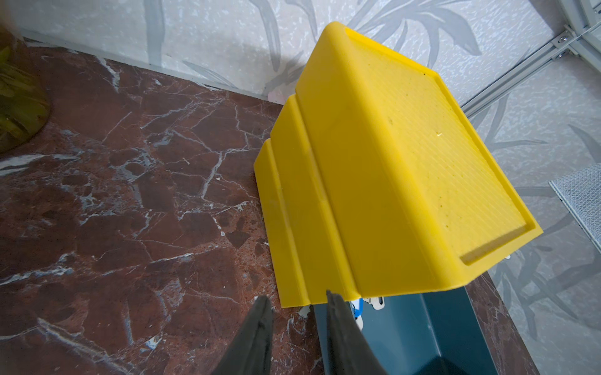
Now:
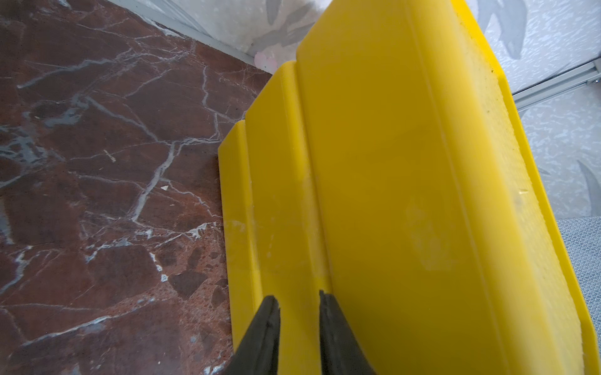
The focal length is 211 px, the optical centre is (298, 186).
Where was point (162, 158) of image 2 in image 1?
[215, 161]
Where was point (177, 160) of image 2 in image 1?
[224, 162]
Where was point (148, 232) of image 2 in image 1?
[211, 205]
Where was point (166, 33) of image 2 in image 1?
[211, 89]
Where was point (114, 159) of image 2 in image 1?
[188, 163]
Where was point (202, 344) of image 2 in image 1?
[251, 280]
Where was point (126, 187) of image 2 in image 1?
[196, 178]
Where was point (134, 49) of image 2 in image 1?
[194, 101]
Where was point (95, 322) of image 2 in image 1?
[185, 255]
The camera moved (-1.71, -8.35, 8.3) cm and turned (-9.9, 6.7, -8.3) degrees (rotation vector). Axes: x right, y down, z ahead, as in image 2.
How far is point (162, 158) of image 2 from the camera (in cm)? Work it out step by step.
In image 1: (215, 161)
Lens distortion: small
With the camera's turn undone = (215, 161) rotated by (9.9, -6.7, 8.3) degrees = (188, 105)
Shift in y = 105 − 158 = -53 px
Pixels from centre = 105 − 186 = -81 px
Depth = (focal length × move down − pixels from centre × move ahead) ÷ shift = (211 × (-8.35) − (-81) × 8.3) ÷ (-53) = (-1761.85 − (-672.3)) ÷ (-53) = -1089.55 ÷ (-53) = 20.6 cm
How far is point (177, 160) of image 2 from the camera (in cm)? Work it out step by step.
In image 1: (224, 162)
Lens distortion: small
With the camera's turn undone = (224, 162) rotated by (9.9, -6.7, 8.3) degrees = (199, 108)
Shift in y = 108 − 160 = -52 px
Pixels from centre = 108 − 186 = -78 px
Depth = (focal length × move down − pixels from centre × move ahead) ÷ shift = (211 × (-8.35) − (-78) × 8.3) ÷ (-52) = (-1761.85 − (-647.4)) ÷ (-52) = -1114.45 ÷ (-52) = 21.4 cm
